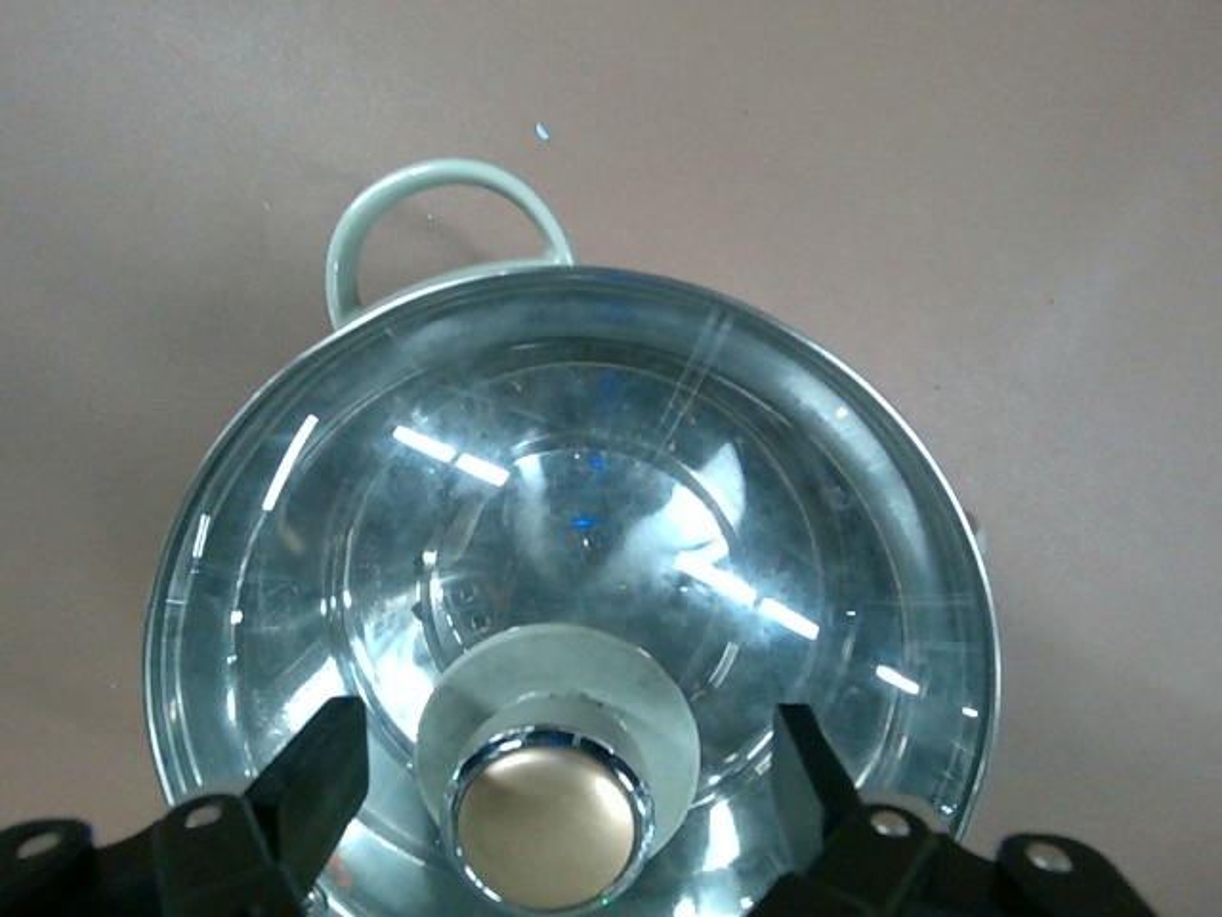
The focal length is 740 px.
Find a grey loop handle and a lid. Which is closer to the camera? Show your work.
Grey loop handle: pixel (434, 172), depth ≈ 19.9 cm
Lid: pixel (613, 453), depth ≈ 29.0 cm
Compare the depths: 19.9 < 29.0
Answer: grey loop handle
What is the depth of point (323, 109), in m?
0.31
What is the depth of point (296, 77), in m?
0.31
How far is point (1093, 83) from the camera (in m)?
0.31
